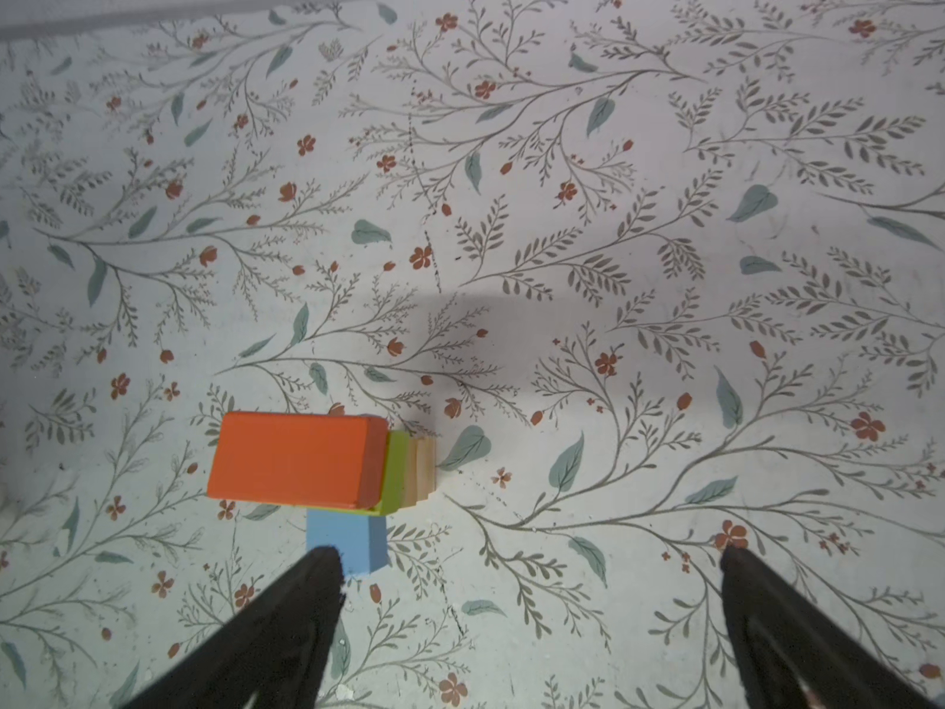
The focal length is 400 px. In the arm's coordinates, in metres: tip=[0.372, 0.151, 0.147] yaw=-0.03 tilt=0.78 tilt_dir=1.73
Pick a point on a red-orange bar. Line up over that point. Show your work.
Red-orange bar: pixel (295, 458)
Going straight down, the gripper lands at: (570, 515)
Offset right in the picture ~ -0.089 m
Offset up in the picture ~ 0.025 m
Picture right, in the arm's axes = (cos(yaw), sin(yaw)) = (cos(-0.03), sin(-0.03)) = (1.000, -0.030)
Picture up, in the arm's axes = (-sin(yaw), cos(yaw)) = (0.030, 1.000)
Move = offset right * picture right + offset up * picture up = -0.089 * (1.000, -0.030) + 0.025 * (0.030, 1.000) = (-0.088, 0.028) m
New position = tip + move = (0.372, 0.151) + (-0.088, 0.028) = (0.284, 0.179) m
Distance to move = sqrt((-0.088)**2 + 0.028**2) = 0.092 m
Already lined up (within 0.02 m)? 0.092 >= 0.02, so no
